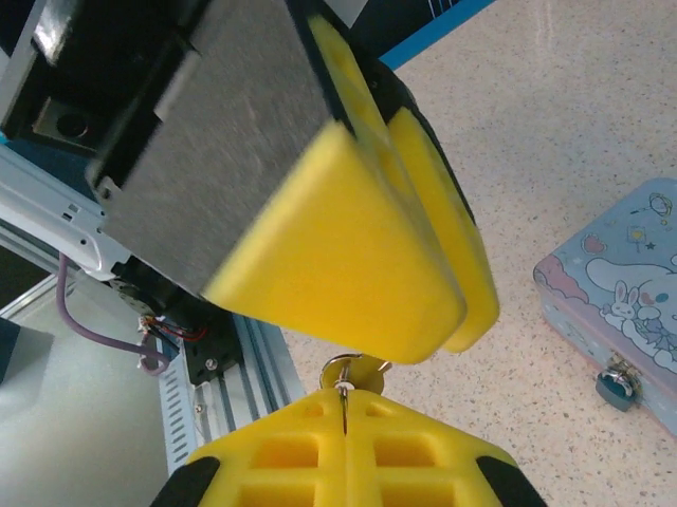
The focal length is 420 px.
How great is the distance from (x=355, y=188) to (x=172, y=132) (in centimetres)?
3.6

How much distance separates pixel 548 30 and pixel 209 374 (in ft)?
2.128

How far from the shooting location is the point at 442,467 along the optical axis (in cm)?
6.1

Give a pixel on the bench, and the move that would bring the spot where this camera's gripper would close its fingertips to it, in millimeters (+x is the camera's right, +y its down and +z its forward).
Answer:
[550, 127], offset (245, -188, 389)

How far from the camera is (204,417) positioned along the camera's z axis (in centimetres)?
45.7

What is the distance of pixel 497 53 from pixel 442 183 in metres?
0.606

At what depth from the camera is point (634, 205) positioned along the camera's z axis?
1.011 ft

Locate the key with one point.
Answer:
(354,372)

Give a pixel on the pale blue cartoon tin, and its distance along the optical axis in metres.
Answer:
[624,279], 0.282 metres

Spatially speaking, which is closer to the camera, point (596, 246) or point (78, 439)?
point (596, 246)

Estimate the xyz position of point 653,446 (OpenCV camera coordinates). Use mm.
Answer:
(218, 131, 285)

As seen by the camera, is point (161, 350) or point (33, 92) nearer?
point (33, 92)

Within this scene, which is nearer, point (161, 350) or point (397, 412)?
point (397, 412)

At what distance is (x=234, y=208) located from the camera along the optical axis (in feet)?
0.210

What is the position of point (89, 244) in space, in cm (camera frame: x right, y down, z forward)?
(-24.3, -1.3, 39.8)

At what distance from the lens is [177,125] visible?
7.1 cm

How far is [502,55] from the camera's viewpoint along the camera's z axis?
593mm

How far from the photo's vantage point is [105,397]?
547 millimetres

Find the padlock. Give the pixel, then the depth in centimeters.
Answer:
(616, 386), 28.8 centimeters

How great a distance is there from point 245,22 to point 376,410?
7.3 cm

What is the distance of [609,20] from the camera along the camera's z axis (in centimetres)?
53.9
